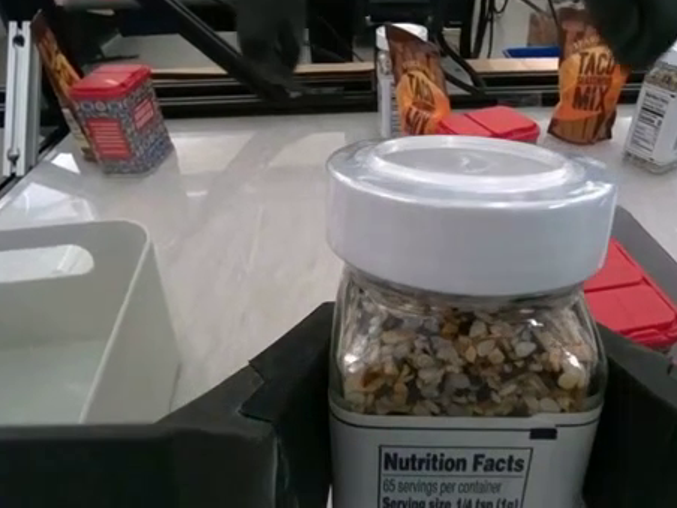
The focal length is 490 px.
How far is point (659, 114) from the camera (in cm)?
42.3
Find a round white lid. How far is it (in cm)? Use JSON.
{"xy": [471, 207], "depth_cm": 6.4}
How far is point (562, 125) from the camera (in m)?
0.494
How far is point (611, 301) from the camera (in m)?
0.195
